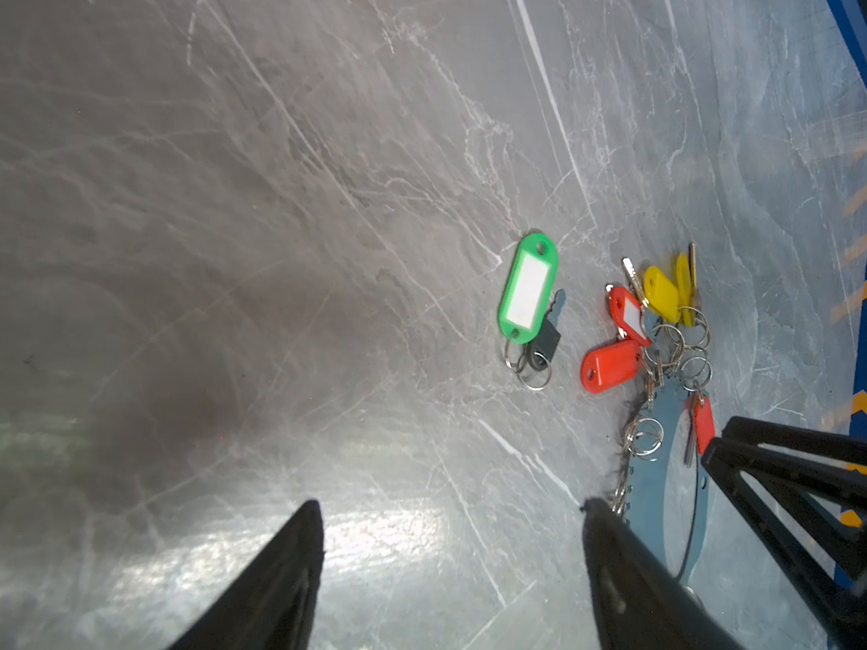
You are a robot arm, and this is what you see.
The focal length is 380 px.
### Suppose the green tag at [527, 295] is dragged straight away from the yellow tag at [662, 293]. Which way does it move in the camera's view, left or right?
left

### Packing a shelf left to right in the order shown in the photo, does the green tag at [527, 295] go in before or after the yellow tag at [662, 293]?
before

